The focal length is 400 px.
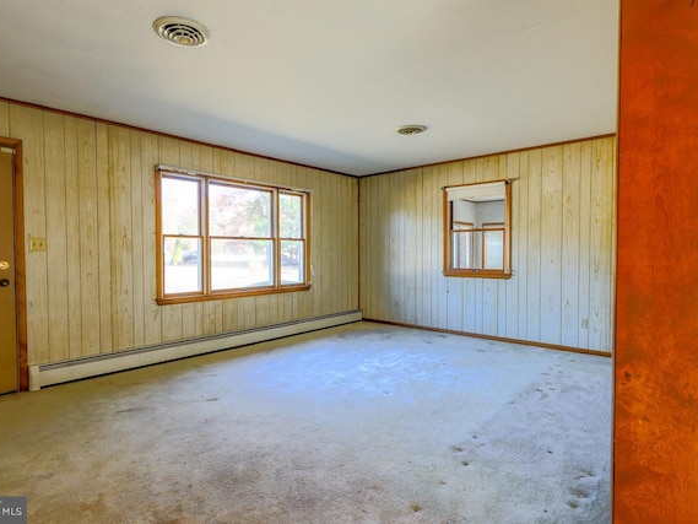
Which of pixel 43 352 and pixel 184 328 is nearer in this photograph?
pixel 43 352

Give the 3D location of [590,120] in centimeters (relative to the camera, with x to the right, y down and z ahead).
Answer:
(236, -138, 403)

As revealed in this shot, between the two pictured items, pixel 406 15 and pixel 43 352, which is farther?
pixel 43 352

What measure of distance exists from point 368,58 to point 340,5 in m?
0.61

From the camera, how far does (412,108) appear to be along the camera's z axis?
3626mm

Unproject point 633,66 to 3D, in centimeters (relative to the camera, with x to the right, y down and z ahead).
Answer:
(87, -60, 126)

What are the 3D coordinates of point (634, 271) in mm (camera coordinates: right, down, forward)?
(880, 30, 1276)

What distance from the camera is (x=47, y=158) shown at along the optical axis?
3456mm

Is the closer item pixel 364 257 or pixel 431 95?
pixel 431 95

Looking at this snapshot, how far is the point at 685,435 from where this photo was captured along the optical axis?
4.01 ft

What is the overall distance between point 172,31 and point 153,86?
0.91 m

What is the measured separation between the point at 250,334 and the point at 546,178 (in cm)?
411

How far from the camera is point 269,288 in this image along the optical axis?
211 inches

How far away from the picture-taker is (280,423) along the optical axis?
2739 millimetres

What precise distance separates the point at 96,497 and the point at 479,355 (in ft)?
12.5

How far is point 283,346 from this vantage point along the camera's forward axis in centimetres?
497

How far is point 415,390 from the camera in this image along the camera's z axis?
11.2 feet

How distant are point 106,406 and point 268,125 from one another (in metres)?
2.88

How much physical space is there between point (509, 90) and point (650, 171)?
7.58 ft

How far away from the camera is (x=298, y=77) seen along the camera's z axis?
2963 mm

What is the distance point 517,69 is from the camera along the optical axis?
289cm

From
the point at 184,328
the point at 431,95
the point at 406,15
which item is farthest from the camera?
the point at 184,328

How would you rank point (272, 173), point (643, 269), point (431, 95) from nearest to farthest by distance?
point (643, 269) < point (431, 95) < point (272, 173)
